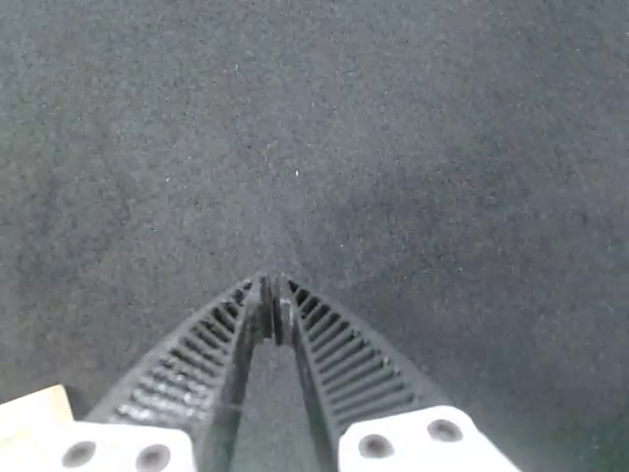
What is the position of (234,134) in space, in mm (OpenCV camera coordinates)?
(-28, -35, 167)

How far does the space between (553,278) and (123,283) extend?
150 mm

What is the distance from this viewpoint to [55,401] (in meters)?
0.156

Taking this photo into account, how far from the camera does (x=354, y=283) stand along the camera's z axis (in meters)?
0.155

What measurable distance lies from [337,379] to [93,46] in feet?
0.531

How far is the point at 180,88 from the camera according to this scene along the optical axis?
0.561ft

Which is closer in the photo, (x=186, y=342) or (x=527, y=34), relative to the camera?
(x=186, y=342)

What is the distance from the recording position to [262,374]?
0.154 metres

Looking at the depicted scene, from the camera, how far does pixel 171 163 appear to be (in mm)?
167

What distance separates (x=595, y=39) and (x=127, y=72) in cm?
17.4

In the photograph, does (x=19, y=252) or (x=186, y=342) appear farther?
(x=19, y=252)

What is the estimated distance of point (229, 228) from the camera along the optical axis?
16.2 cm

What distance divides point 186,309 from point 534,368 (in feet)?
0.391

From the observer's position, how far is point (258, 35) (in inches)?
6.74

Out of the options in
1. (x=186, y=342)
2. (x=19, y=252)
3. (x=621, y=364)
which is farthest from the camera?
(x=19, y=252)

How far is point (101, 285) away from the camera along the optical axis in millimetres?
163

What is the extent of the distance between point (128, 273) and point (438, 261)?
11.1 cm

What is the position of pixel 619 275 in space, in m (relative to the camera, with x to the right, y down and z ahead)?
(0.103, 0.015, 0.149)

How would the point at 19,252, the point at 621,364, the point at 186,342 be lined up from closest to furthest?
1. the point at 186,342
2. the point at 621,364
3. the point at 19,252

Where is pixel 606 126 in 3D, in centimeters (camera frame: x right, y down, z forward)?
(10.4, -3.6, 15.6)

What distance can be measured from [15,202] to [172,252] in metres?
0.066

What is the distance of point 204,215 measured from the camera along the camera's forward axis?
16.3 cm
